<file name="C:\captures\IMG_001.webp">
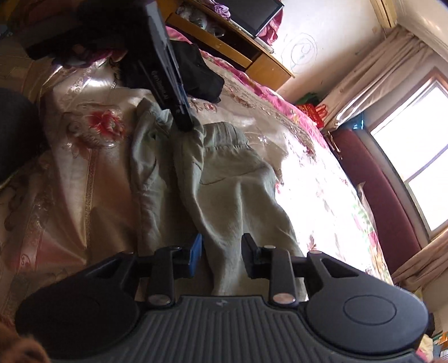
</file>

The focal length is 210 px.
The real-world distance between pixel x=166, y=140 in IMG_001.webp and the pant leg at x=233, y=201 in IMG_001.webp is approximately eleven centimetres.
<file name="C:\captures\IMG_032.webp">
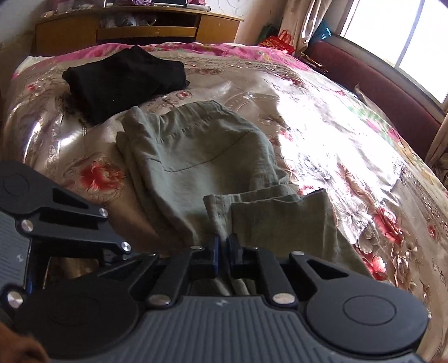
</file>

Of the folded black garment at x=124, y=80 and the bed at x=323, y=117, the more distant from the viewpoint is the bed.
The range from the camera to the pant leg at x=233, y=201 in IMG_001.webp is twenty centimetres.
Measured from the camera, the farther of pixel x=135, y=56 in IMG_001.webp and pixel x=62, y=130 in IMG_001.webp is pixel x=62, y=130 in IMG_001.webp.
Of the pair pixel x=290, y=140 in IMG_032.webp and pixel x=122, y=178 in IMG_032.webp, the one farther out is pixel x=290, y=140 in IMG_032.webp.
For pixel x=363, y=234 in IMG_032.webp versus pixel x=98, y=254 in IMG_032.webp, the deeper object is pixel x=363, y=234 in IMG_032.webp.
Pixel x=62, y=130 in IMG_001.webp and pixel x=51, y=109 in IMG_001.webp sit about five centimetres from each other.
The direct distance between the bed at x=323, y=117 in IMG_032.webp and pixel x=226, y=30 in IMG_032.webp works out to one hundred sixteen centimetres.
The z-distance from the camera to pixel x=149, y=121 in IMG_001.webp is twenty-three centimetres.
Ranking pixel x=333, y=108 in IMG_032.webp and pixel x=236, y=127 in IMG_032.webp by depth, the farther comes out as pixel x=333, y=108 in IMG_032.webp.
